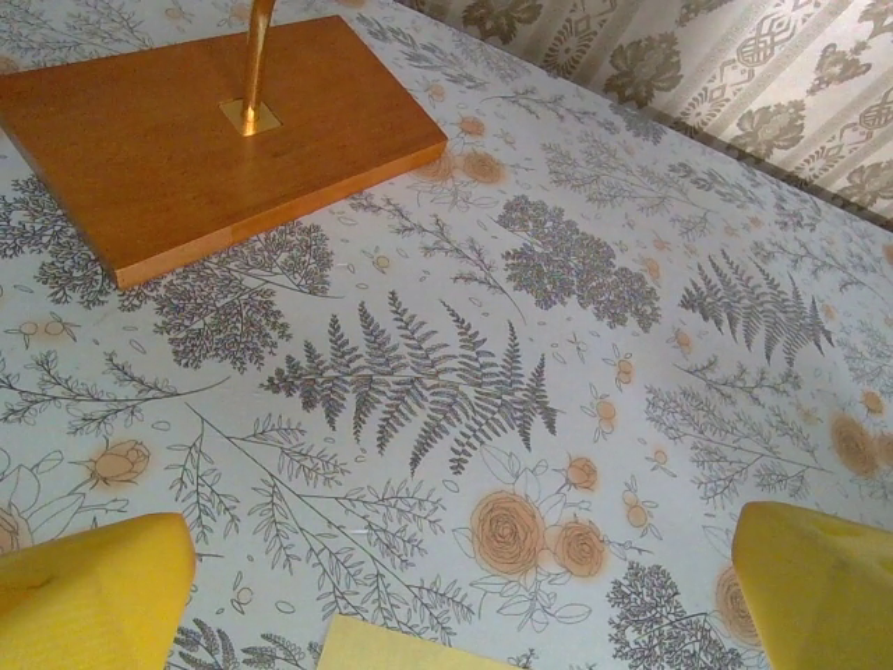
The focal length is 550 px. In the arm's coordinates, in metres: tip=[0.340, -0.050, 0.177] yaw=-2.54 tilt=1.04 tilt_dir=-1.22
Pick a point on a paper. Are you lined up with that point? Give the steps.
Paper: at (357, 645)
Where the gripper would land if lowered vertically: (313, 606)
Error right in the image ≈ 0.020 m
Error up in the image ≈ -0.015 m
Image right, in the arm's axes = (cos(yaw), sin(yaw)) = (cos(-2.54), sin(-2.54)) = (-0.824, -0.566)
Image up, in the arm's axes = (-sin(yaw), cos(yaw)) = (0.566, -0.824)
Move = error right * image right + error up * image up = 0.020 * (-0.824, -0.566) + (-0.015) * (0.566, -0.824) = (-0.025, 0.001) m
Target = tip + move = (0.340, -0.050) + (-0.025, 0.001) = (0.315, -0.049) m
Distance to move = sqrt((-0.025)^2 + 0.001^2) = 0.025 m
Lined up (within 0.02 m)? 0.025 >= 0.02, so no
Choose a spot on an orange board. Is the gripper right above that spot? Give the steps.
Orange board: at (129, 138)
Where the gripper would land if lowered vertically: (313, 606)
Error right in the image ≈ -0.119 m
Error up in the image ≈ 0.204 m
Image right, in the arm's axes = (cos(yaw), sin(yaw)) = (cos(-2.54), sin(-2.54)) = (-0.824, -0.566)
Image up, in the arm's axes = (-sin(yaw), cos(yaw)) = (0.566, -0.824)
Move = error right * image right + error up * image up = -0.119 * (-0.824, -0.566) + 0.204 * (0.566, -0.824) = (0.214, -0.101) m
Target = tip + move = (0.340, -0.050) + (0.214, -0.101) = (0.554, -0.151) m
Distance to move = sqrt(0.214^2 + (-0.101)^2) = 0.237 m
Lined up (within 0.02 m)? 0.237 >= 0.02, so no
